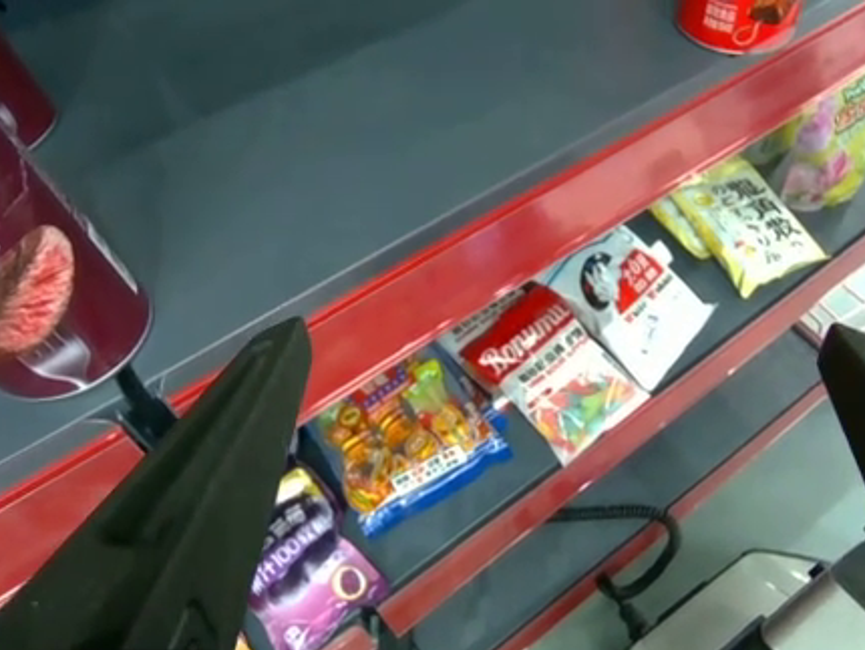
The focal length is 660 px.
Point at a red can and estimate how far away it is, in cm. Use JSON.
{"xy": [725, 33], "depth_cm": 35.7}
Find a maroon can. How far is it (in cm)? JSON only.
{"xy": [5, 278], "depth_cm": 21.2}
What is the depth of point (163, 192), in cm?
31.8
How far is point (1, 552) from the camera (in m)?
0.247
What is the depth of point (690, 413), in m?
1.176
